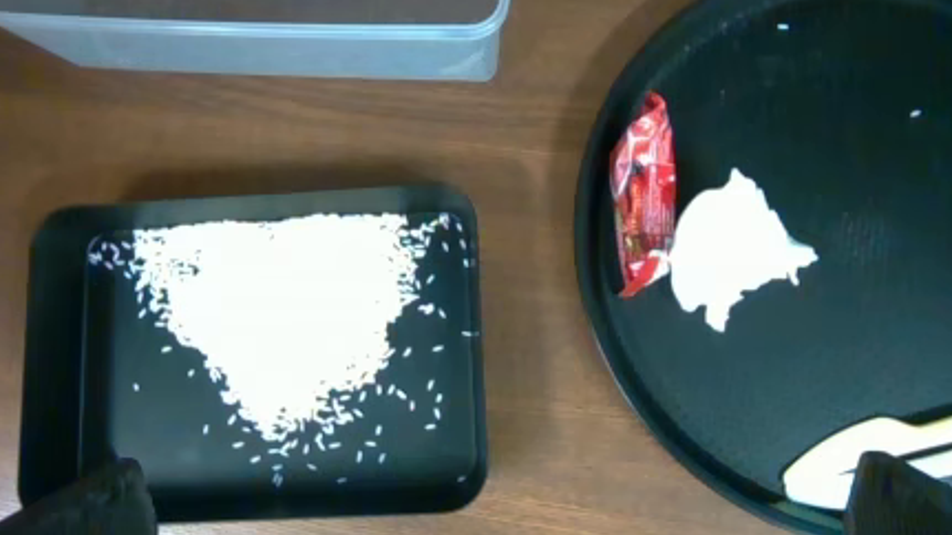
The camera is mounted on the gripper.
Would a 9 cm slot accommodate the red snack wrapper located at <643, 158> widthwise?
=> Yes.
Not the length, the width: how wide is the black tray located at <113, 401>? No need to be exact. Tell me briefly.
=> About 27 cm, judging by the image.
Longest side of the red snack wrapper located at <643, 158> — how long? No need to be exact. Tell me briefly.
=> around 10 cm
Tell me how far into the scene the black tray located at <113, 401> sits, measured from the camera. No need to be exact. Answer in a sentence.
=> It's roughly 44 cm from the lens.
